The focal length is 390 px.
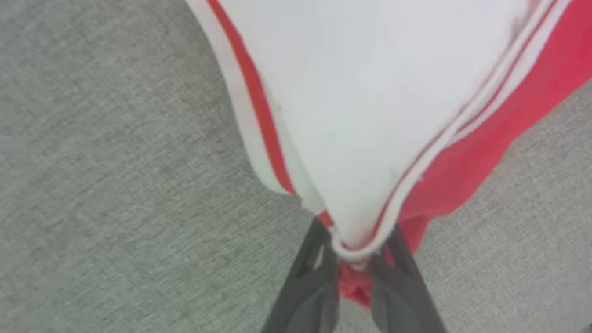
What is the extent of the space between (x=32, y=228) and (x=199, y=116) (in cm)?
6.3

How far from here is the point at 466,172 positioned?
12.8 cm

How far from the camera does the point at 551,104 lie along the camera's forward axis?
125 mm

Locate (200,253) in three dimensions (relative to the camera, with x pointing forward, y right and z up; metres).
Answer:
(0.136, -0.031, -0.029)

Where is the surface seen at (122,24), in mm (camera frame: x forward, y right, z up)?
(126, -50, 42)

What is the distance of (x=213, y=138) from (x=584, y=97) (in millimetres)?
134

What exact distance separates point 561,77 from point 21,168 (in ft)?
0.59

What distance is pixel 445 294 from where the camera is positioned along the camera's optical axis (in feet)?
0.47

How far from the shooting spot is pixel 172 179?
0.13m

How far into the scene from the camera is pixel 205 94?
12.8 cm

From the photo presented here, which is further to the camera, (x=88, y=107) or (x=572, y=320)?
(x=572, y=320)

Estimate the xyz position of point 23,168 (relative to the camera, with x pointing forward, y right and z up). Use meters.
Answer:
(0.132, -0.082, -0.001)

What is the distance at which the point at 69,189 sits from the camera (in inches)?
5.22

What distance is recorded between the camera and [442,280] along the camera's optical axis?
0.14m

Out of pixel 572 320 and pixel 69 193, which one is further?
pixel 572 320

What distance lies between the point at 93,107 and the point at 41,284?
6.1cm

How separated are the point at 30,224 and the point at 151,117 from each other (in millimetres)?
51

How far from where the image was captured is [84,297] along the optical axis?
13.8cm

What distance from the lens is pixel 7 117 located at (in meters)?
0.13

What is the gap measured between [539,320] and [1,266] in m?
0.20
